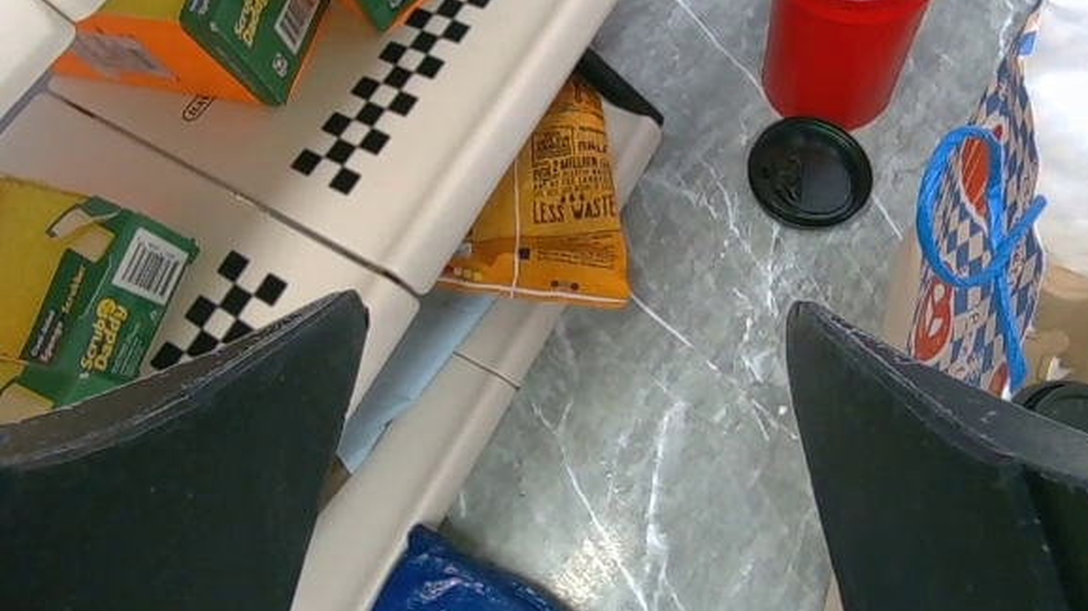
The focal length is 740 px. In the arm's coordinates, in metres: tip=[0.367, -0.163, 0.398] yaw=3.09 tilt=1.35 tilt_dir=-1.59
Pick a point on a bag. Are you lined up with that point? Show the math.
Bag: pixel (547, 240)
Going straight down, the gripper lands at: (667, 510)
Offset right in the image: about -0.075 m
Offset up in the image: about 0.171 m
Image right, in the arm's axes = (cos(yaw), sin(yaw)) = (cos(3.09), sin(3.09)) = (-0.999, 0.052)
Image up, in the arm's axes = (-sin(yaw), cos(yaw)) = (-0.052, -0.999)
Move = offset right * image right + offset up * image up = -0.075 * (-0.999, 0.052) + 0.171 * (-0.052, -0.999) = (0.066, -0.175) m
Target = tip + move = (0.367, -0.163) + (0.066, -0.175) = (0.433, -0.338) m
Distance to move = sqrt(0.066^2 + (-0.175)^2) = 0.187 m
Lined up (within 0.02 m)? 0.187 >= 0.02, so no
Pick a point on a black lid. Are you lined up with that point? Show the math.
Black lid: pixel (811, 170)
Going straight down, the gripper lands at: (667, 510)
Offset right in the image: about 0.118 m
Offset up in the image: about 0.240 m
Image right, in the arm's axes = (cos(yaw), sin(yaw)) = (cos(3.09), sin(3.09)) = (-0.999, 0.052)
Image up, in the arm's axes = (-sin(yaw), cos(yaw)) = (-0.052, -0.999)
Move = offset right * image right + offset up * image up = 0.118 * (-0.999, 0.052) + 0.240 * (-0.052, -0.999) = (-0.130, -0.234) m
Target = tip + move = (0.367, -0.163) + (-0.130, -0.234) = (0.237, -0.397) m
Distance to move = sqrt((-0.130)^2 + (-0.234)^2) = 0.268 m
Lined up (within 0.02 m)? 0.268 >= 0.02, so no
